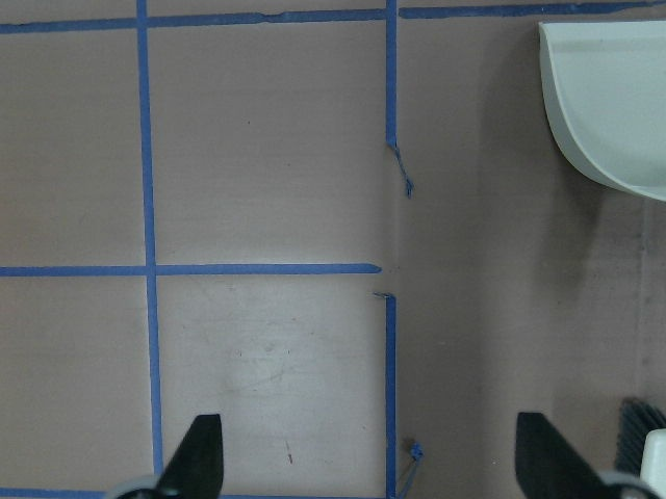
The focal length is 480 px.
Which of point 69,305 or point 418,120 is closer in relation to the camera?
point 418,120

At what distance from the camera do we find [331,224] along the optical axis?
474 millimetres

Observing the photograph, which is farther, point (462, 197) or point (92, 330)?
point (92, 330)

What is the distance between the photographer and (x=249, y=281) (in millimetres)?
483

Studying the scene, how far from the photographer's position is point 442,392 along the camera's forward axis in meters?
0.48

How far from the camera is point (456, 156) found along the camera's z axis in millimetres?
462

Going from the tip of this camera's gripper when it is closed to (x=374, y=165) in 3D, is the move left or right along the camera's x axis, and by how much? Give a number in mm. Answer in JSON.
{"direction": "right", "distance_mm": 25}

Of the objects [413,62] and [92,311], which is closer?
[413,62]

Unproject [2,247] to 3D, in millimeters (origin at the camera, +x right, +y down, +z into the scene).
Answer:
(-342, -4, 494)

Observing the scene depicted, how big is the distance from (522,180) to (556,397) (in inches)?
8.47

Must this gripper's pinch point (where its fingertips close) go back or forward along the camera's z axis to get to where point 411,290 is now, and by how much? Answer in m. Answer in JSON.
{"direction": "forward", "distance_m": 0.313}

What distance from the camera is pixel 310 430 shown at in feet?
1.61

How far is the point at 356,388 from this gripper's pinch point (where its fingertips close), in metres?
0.33

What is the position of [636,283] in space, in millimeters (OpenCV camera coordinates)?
(288, 30, 461)

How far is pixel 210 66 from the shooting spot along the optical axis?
468mm

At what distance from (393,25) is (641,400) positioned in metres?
0.43

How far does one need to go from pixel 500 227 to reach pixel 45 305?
46.5cm

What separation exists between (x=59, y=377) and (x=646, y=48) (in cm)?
66.0

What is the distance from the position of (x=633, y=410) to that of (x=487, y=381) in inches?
5.61

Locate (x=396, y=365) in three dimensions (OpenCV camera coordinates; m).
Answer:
(0.061, 0.113, 0.480)

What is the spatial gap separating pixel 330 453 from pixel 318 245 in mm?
212

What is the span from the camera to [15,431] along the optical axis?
20.03 inches

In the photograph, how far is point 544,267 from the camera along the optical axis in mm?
465

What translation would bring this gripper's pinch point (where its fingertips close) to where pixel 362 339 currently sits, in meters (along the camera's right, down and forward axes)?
(0.014, 0.030, 0.320)

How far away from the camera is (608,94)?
0.45 m
